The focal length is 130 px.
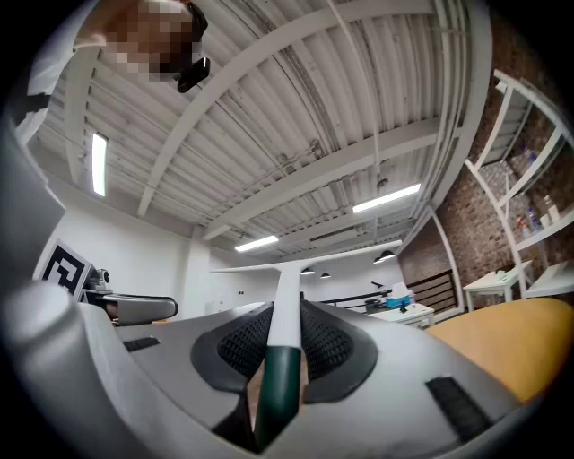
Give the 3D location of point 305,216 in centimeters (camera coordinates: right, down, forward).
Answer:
(36.0, -33.6, 292.6)

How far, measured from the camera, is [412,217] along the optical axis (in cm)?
292.2

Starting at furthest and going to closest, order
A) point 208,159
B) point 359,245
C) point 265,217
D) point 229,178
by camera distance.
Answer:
1. point 359,245
2. point 265,217
3. point 229,178
4. point 208,159

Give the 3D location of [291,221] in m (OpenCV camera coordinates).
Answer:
(0.071, -0.229, 3.081)

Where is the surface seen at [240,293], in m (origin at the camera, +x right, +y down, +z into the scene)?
(-1.135, 1.460, 2.958)

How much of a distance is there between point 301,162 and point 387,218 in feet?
8.495

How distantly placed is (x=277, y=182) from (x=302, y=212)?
0.953 m

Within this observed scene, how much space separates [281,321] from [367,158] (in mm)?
1938

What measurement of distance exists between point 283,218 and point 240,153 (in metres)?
1.604

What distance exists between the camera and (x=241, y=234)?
10.633 feet

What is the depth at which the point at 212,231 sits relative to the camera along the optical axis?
2.716 meters

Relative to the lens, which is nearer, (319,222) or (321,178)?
(321,178)

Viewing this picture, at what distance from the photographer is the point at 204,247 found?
2.748 meters

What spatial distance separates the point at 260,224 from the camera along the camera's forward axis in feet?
9.986

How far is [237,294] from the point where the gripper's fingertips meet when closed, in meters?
3.339

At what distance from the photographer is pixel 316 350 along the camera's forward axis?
2.82 inches

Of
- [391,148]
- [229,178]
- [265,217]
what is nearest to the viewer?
[391,148]

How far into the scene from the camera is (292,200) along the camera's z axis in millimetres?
2444

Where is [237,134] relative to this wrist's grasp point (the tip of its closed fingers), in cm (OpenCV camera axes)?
(-61.8, -124.1, 127.3)

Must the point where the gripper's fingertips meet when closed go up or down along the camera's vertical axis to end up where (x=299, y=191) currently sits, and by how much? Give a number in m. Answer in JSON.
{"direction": "up", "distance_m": 0.635}

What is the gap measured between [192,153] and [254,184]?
1.031 meters

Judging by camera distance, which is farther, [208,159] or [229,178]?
[229,178]

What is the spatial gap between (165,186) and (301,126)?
2.405m

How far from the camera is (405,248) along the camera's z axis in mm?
3322

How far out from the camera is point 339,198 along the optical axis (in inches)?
98.71

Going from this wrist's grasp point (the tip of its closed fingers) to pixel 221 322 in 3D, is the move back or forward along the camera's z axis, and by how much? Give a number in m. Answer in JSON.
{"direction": "back", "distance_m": 0.043}

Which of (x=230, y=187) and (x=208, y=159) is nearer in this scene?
(x=208, y=159)
